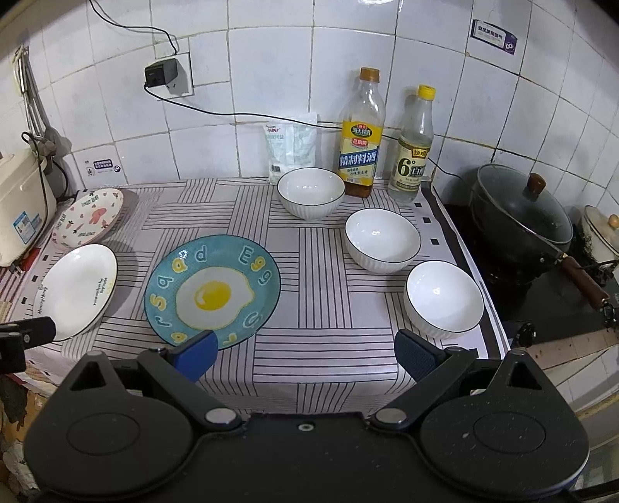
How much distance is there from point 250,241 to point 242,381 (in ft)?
0.692

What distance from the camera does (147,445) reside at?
1.65 inches

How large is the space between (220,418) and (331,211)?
461mm

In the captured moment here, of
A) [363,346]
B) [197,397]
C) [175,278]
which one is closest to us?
[197,397]

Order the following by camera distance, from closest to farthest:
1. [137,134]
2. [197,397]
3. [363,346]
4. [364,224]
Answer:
[197,397], [363,346], [364,224], [137,134]

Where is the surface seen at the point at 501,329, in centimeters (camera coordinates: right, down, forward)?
(31.5, 9.9, 38.2)

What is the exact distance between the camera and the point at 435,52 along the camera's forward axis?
0.400 meters

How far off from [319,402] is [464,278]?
27.6 centimetres

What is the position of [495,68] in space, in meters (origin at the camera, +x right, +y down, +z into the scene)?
(0.397, -0.421, 0.400)

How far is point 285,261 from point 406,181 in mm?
297

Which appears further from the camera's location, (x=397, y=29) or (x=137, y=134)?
(x=137, y=134)

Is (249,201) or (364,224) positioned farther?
(249,201)

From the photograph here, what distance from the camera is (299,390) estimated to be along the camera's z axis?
1.137 ft

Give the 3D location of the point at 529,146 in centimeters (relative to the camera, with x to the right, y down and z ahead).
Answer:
(57.6, -31.3, 53.0)

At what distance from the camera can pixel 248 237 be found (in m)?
0.488

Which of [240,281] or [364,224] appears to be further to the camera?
[364,224]

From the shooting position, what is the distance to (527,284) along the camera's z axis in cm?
52.0

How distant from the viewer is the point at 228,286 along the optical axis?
0.414 meters

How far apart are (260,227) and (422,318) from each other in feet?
1.037

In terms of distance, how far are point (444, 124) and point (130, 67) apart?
67.5 centimetres

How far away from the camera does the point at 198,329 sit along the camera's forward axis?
36.8 centimetres

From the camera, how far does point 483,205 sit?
48.0cm

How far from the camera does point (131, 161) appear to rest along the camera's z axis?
1.858ft
